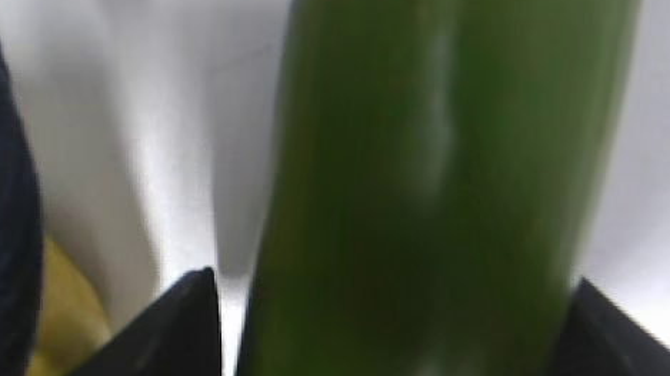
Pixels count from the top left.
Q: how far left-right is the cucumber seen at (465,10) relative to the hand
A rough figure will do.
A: That's 1 centimetre right.
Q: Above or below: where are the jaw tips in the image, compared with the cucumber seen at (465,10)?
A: In the image, the jaw tips are below the cucumber seen at (465,10).
